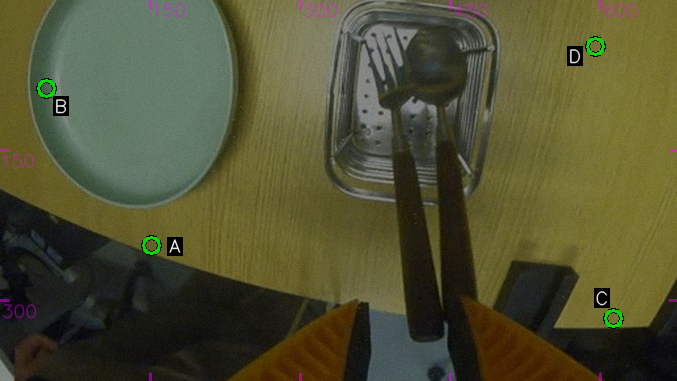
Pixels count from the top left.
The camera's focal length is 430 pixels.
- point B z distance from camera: 0.31 m.
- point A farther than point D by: 0.12 m.
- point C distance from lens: 0.32 m.
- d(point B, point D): 0.46 m.
